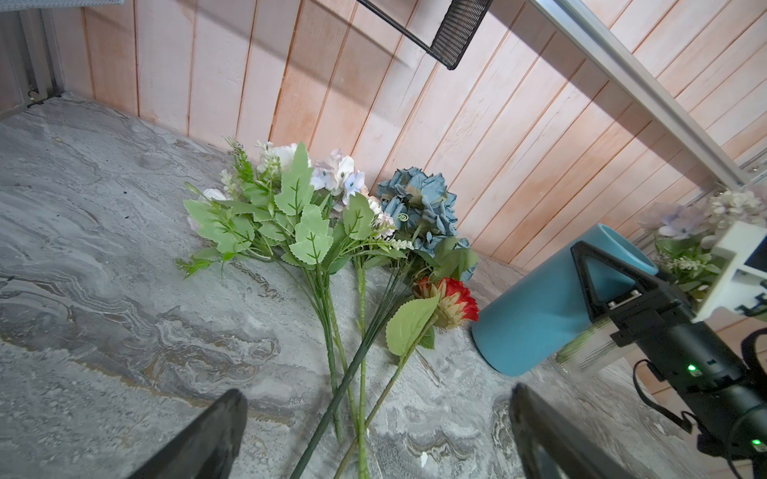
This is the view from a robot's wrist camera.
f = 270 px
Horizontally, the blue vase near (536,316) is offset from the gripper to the right.
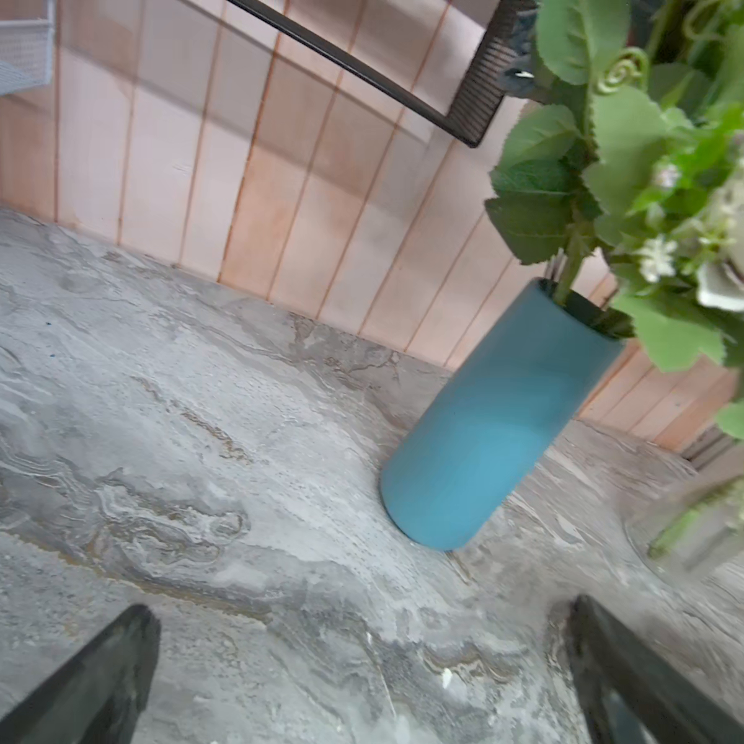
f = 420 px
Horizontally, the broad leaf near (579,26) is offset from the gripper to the right.
